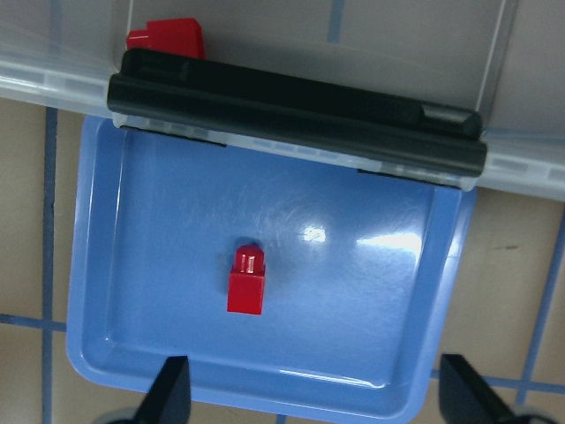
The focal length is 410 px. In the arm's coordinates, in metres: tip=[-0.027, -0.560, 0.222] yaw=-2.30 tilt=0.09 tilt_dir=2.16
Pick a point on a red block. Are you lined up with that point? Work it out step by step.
Red block: pixel (245, 287)
Where the gripper would land: (303, 230)
Error right in the picture: about -0.051 m
Error up in the picture: about -0.043 m
Picture right, in the arm's axes = (cos(yaw), sin(yaw)) = (cos(-2.30), sin(-2.30)) = (-0.666, -0.746)
Picture up, in the arm's axes = (-sin(yaw), cos(yaw)) = (0.746, -0.666)
Move = error right * picture right + error up * picture up = -0.051 * (-0.666, -0.746) + (-0.043) * (0.746, -0.666) = (0.002, 0.067) m
Target = tip + move = (-0.027, -0.560) + (0.002, 0.067) = (-0.025, -0.493) m
Length of the move = sqrt(0.002^2 + 0.067^2) = 0.067 m
Lined up (within 0.02 m)? 0.067 >= 0.02, so no
